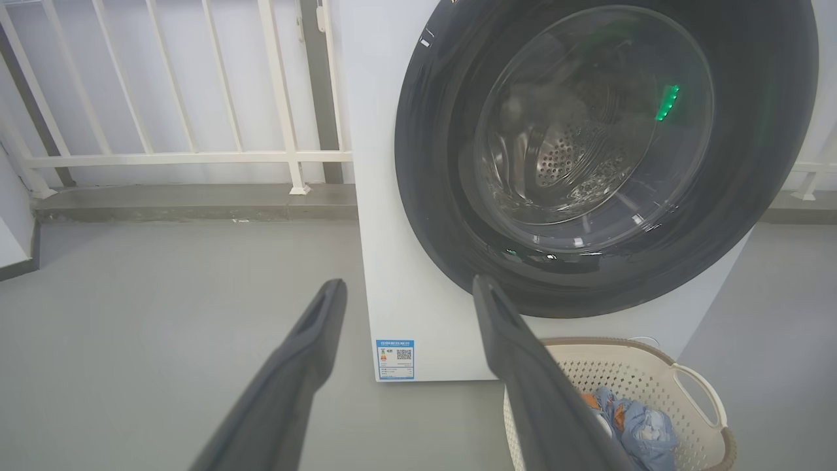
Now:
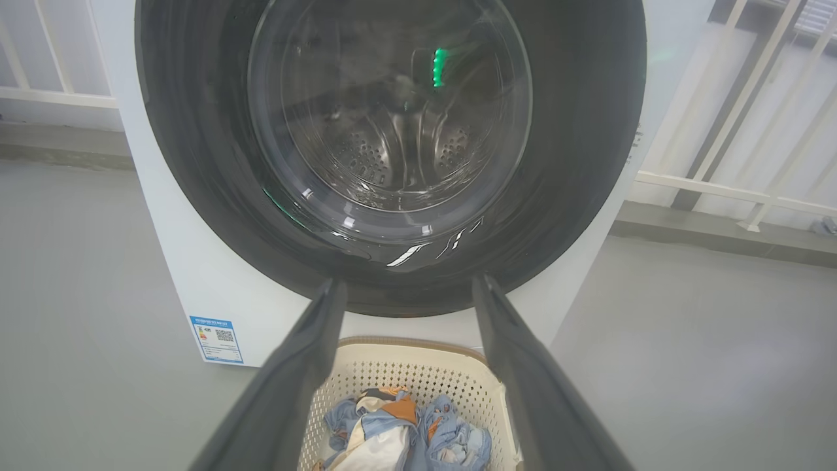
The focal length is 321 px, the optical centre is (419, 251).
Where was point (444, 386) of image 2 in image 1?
[604, 378]
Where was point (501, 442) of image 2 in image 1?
[686, 418]
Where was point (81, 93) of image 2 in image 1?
[163, 151]
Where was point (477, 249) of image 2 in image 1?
[659, 248]
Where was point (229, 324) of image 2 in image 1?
[411, 343]
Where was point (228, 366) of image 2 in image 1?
[398, 383]
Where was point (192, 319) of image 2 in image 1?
[377, 343]
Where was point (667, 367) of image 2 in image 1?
[778, 338]
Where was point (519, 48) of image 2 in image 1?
[705, 80]
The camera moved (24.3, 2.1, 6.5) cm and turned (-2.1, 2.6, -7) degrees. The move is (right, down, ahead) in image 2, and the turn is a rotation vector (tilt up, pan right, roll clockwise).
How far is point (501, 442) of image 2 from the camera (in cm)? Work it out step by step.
Match in image 1: (686, 418)
Lens distortion: too large to triangulate
Depth by eye ≈ 43.5 cm
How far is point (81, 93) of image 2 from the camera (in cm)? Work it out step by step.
Match in image 1: (163, 151)
Lens distortion: too large to triangulate
Depth by eye ≈ 110.9 cm
